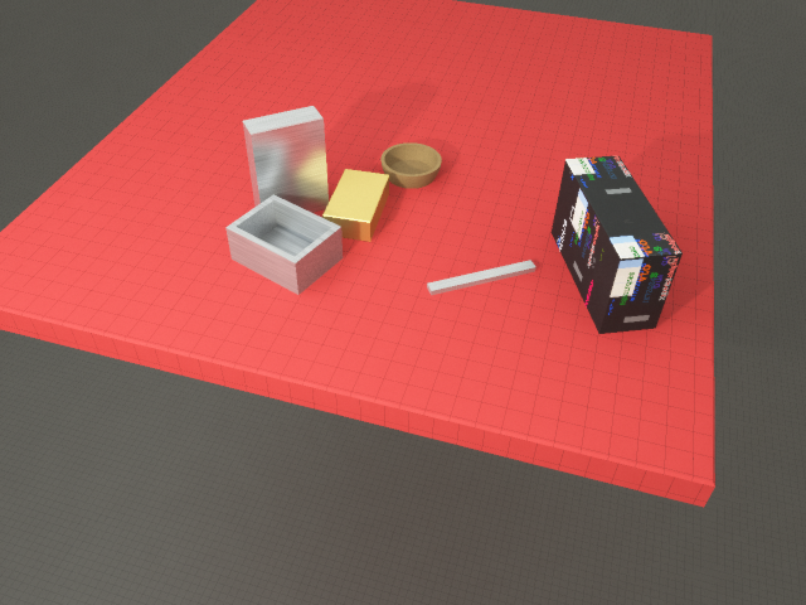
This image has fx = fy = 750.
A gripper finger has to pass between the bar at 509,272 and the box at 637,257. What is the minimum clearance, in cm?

3

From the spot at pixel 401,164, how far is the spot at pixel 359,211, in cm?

12

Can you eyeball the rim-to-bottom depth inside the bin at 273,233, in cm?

3

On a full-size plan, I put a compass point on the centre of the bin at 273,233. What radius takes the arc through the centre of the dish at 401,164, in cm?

18

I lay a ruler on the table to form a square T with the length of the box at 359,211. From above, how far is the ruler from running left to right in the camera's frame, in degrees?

11

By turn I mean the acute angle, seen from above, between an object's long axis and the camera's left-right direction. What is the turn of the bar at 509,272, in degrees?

19

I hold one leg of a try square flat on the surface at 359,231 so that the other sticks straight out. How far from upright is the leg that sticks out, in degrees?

90

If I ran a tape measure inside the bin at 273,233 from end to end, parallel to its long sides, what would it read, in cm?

7

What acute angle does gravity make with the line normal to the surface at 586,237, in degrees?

90

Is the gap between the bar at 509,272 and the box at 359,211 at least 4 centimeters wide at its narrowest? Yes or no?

yes

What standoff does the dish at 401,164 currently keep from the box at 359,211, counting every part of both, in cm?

1

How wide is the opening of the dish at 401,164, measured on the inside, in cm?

5

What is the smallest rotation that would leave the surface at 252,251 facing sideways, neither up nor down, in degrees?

0

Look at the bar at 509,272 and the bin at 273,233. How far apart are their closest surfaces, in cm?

8

